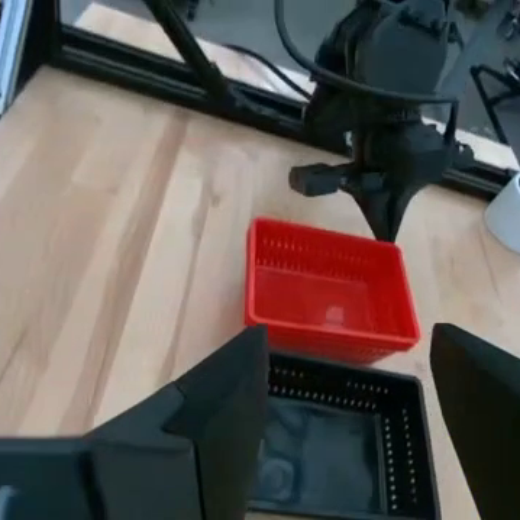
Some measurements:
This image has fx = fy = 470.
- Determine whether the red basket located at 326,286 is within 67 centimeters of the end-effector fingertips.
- yes
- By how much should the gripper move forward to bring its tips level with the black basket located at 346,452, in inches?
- about 8.3 inches
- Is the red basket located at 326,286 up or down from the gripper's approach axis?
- down
